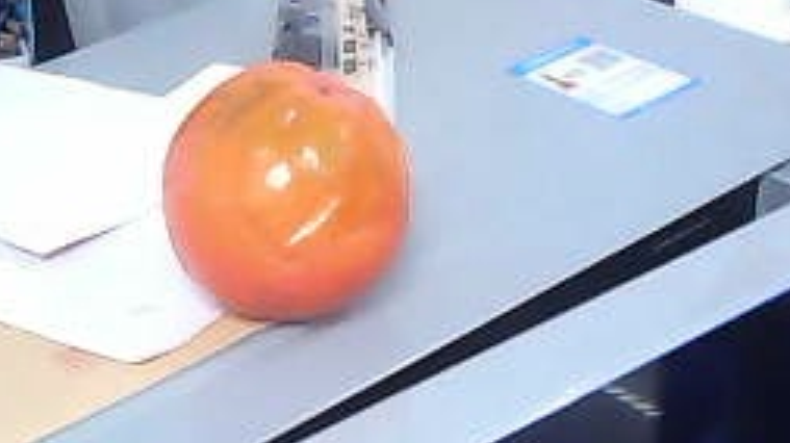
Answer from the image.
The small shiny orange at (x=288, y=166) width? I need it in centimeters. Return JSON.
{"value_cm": 7.5}

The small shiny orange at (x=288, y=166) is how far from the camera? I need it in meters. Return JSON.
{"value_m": 0.406}

